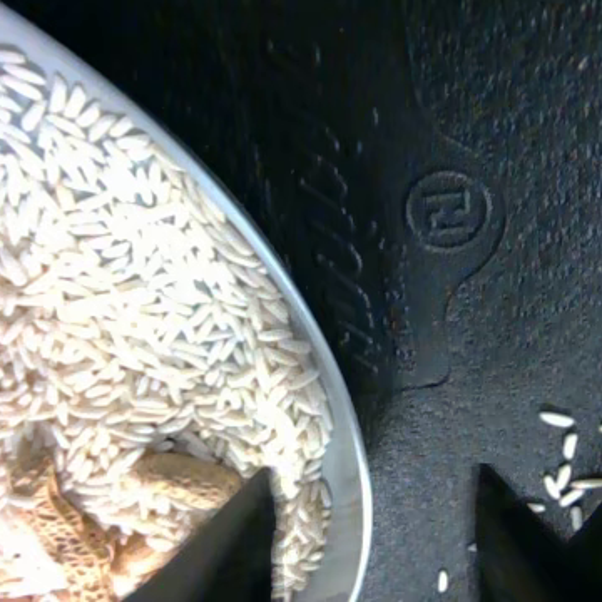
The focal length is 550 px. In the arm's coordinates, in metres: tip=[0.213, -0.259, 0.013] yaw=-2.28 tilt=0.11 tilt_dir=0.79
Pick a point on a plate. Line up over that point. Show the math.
Plate: at (350, 460)
Spot straight below the gripper: (385, 423)
Gap right in the image ≈ -0.006 m
Gap up in the image ≈ -0.005 m
Image right, in the arm's axes = (cos(yaw), sin(yaw)) = (cos(-2.28), sin(-2.28)) = (-0.651, -0.759)
Image up, in the arm's axes = (-sin(yaw), cos(yaw)) = (0.759, -0.651)
Move = gap right * image right + gap up * image up = -0.006 * (-0.651, -0.759) + (-0.005) * (0.759, -0.651) = (0.000, 0.008) m
Goal = tip + move = (0.213, -0.259) + (0.000, 0.008) = (0.213, -0.251) m
Length of the move = sqrt(0.000^2 + 0.008^2) = 0.008 m
Lined up to begin with (within 0.02 m)? 0.008 < 0.02, so yes
